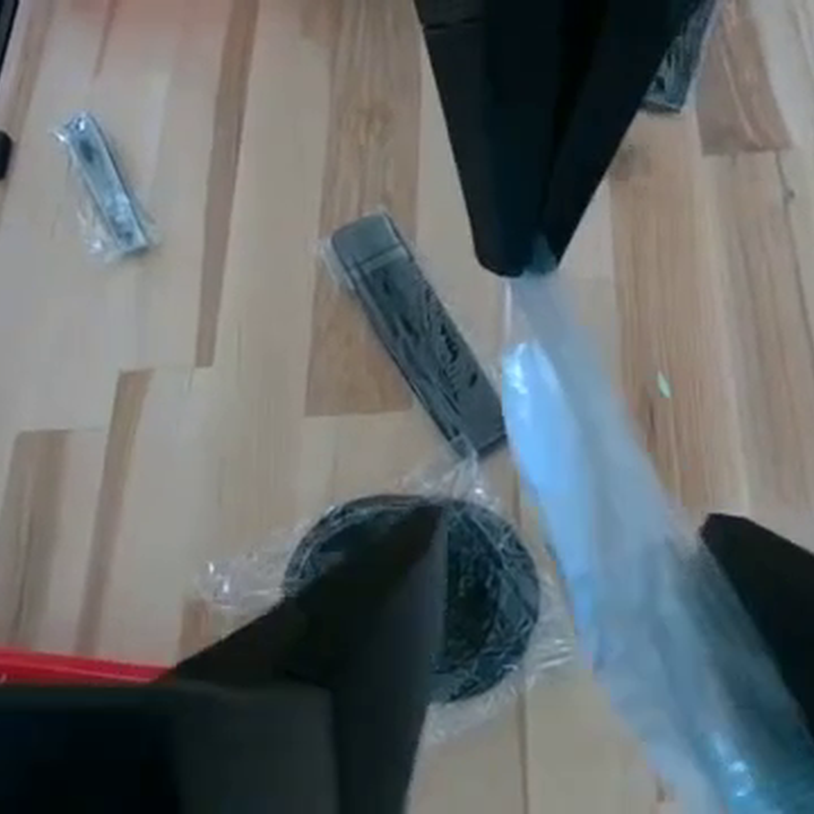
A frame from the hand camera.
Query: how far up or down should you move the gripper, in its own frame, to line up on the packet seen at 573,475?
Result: 1.1 cm up
